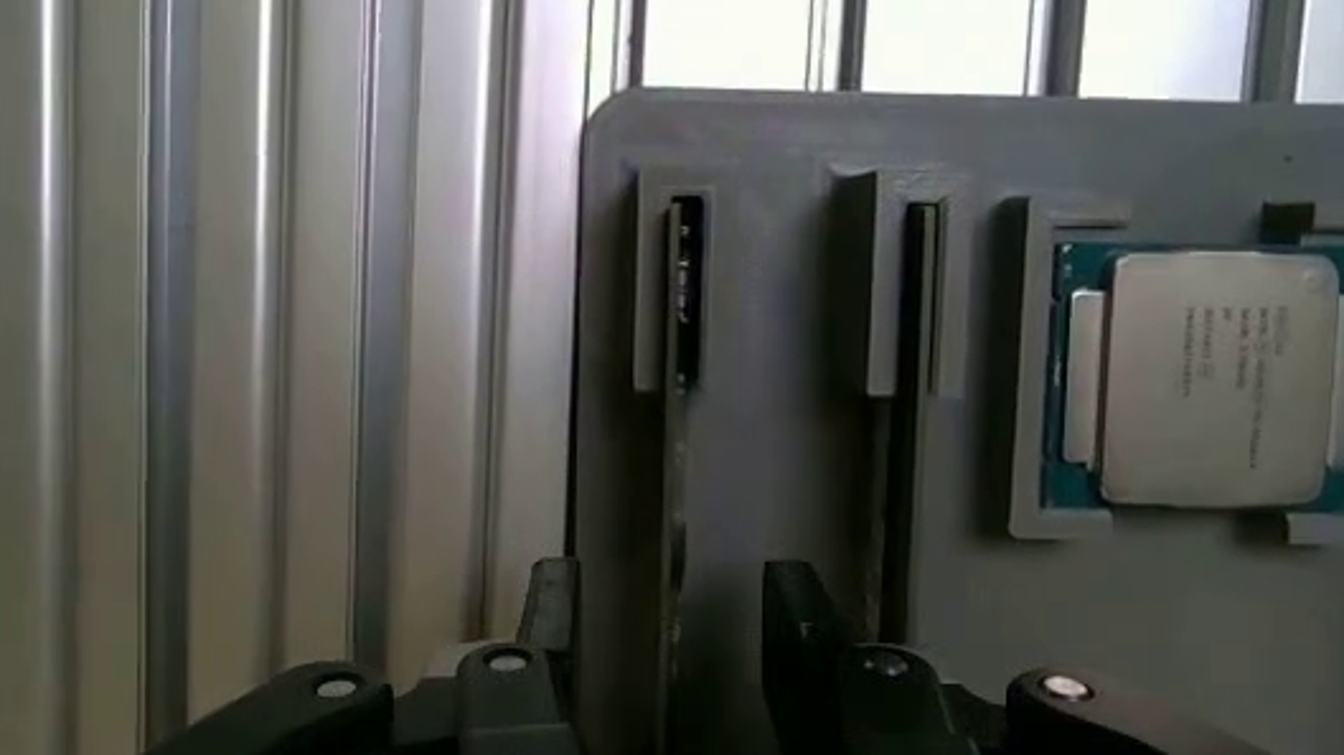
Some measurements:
the silver processor chip seen at (1218, 400) width estimate - 0.04 m
